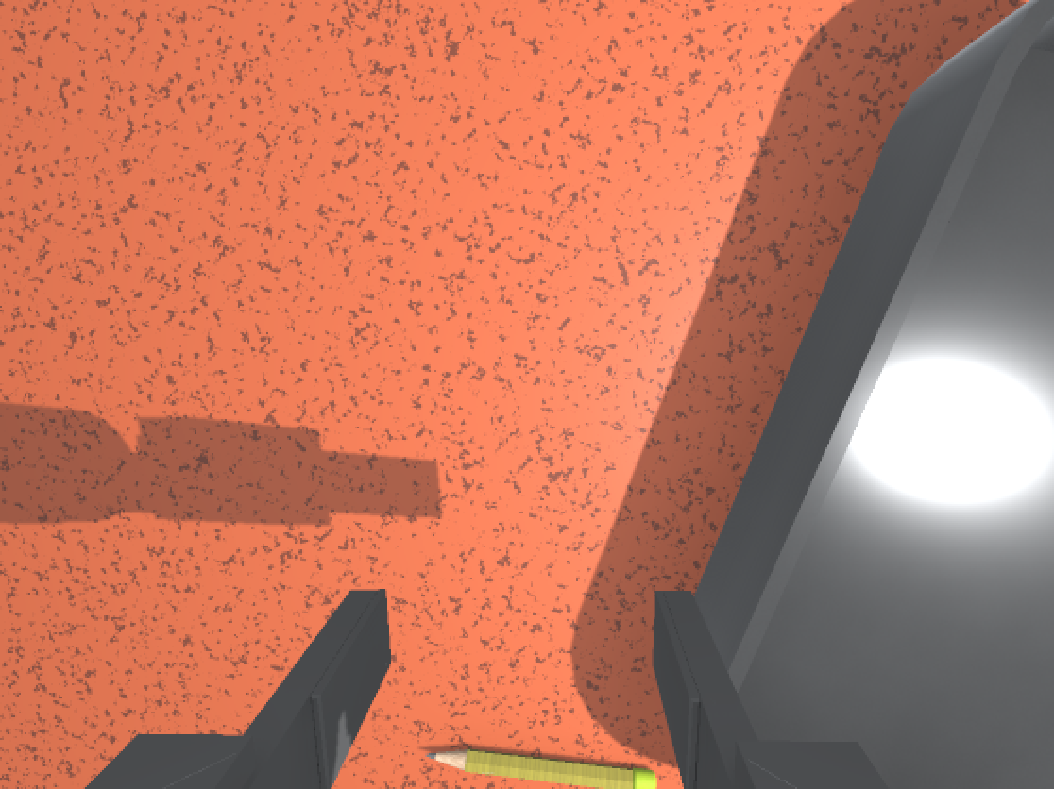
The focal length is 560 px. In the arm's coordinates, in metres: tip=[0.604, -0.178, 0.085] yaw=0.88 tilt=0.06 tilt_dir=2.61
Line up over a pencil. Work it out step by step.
Pencil: pixel (550, 771)
Spot straight below the gripper: (538, 516)
Offset right in the image: about 0.003 m
Offset up in the image: about -0.100 m
Image right, in the arm's axes = (cos(yaw), sin(yaw)) = (cos(0.88), sin(0.88)) = (0.637, 0.771)
Image up, in the arm's axes = (-sin(yaw), cos(yaw)) = (-0.771, 0.637)
Move = offset right * image right + offset up * image up = 0.003 * (0.637, 0.771) + (-0.100) * (-0.771, 0.637) = (0.079, -0.061) m
New position = tip + move = (0.604, -0.178) + (0.079, -0.061) = (0.683, -0.239) m
Distance to move = sqrt(0.079^2 + (-0.061)^2) = 0.100 m
Lined up before the move (within 0.02 m)? 0.100 >= 0.02, so no
